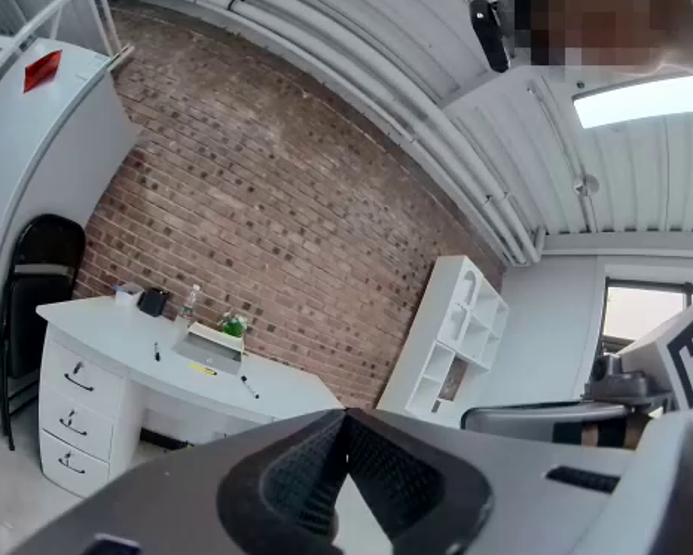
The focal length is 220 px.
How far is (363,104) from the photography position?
1.463 metres

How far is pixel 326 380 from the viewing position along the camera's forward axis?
54.58 inches

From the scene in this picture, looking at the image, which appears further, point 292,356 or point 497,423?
point 292,356

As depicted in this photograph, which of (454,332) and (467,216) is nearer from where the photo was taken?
(454,332)

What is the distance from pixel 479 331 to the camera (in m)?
1.768

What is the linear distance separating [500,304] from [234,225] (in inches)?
88.51

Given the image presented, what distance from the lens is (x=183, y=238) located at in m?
1.015

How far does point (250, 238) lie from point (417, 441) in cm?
127.4

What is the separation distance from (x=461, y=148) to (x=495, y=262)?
5.053 ft

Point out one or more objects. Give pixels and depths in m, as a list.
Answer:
- desk (143, 354): 0.523 m
- box (214, 345): 0.842 m

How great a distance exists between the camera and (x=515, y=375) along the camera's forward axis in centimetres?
174.4

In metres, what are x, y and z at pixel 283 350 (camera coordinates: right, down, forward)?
(-0.376, 0.433, 1.262)

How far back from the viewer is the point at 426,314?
1585 millimetres

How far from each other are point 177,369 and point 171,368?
21 millimetres

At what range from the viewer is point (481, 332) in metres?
1.767

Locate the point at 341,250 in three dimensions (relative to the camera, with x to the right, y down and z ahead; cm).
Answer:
(-3.3, -17.3, 143.9)

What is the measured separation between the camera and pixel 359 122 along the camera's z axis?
150.3cm

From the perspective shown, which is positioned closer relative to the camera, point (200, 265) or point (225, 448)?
point (225, 448)
